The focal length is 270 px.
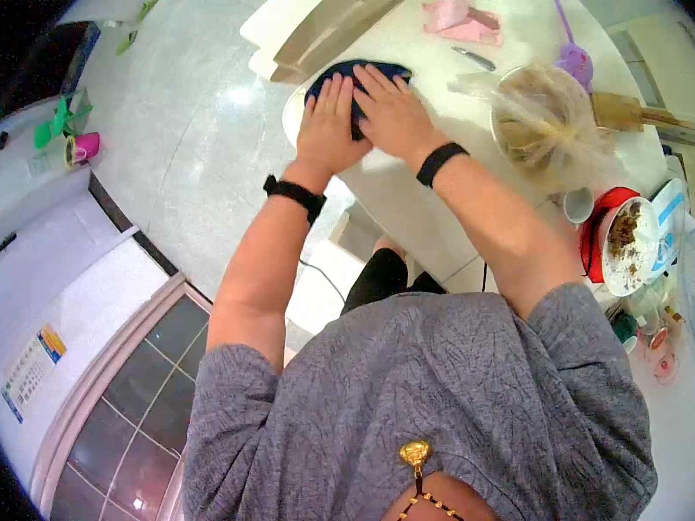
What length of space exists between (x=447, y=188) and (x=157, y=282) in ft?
5.55

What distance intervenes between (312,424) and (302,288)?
0.79m

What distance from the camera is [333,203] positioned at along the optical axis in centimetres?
128.8

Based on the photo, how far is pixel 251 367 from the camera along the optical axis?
21.7cm

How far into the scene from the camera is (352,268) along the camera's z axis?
775 mm

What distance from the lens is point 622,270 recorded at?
1.061 ft

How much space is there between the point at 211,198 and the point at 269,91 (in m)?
0.62

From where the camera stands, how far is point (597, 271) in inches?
14.27

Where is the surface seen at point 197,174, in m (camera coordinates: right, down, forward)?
(-0.829, -0.479, 1.245)

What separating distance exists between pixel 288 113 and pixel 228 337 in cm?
36.4

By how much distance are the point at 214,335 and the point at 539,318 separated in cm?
31.2

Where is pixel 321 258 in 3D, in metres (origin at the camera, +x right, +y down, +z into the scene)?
(-0.077, -0.005, 0.811)

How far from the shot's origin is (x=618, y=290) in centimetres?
32.6

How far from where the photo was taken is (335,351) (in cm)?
25.7

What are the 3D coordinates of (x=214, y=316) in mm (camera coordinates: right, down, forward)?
(-145, 58, 259)

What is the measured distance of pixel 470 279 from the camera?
47.5 cm

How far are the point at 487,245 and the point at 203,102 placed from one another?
1545 millimetres

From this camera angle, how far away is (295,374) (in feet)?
0.70
